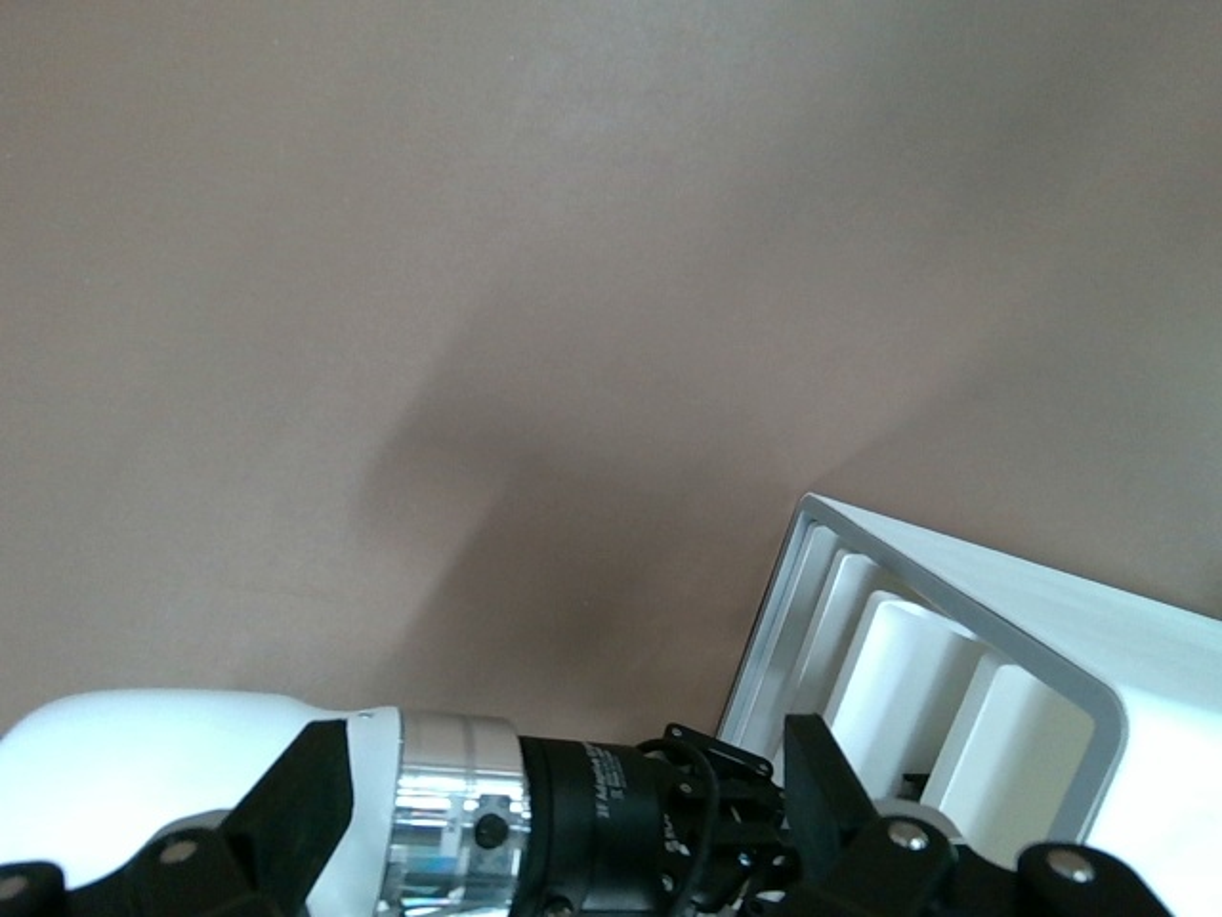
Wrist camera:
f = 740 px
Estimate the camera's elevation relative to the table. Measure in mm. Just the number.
454
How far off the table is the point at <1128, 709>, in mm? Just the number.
280
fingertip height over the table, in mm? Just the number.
303
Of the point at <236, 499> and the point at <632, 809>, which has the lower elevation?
point at <236, 499>
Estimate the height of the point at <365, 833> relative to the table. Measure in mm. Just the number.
278
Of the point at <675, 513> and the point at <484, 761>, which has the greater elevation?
point at <484, 761>
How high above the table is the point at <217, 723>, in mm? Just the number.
257
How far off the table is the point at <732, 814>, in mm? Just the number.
247
